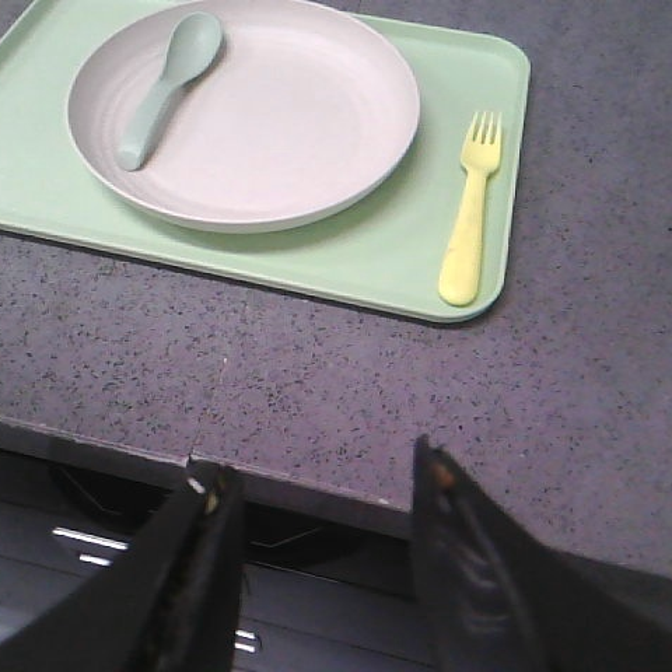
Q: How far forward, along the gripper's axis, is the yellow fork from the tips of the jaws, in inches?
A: 14.5 inches.
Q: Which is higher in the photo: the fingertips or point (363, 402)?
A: Point (363, 402).
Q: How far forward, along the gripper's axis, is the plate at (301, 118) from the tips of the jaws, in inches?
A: 15.6 inches.
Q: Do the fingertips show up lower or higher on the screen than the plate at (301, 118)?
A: Lower.
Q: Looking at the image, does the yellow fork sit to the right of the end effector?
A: Yep.
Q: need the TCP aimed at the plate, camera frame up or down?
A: Up.
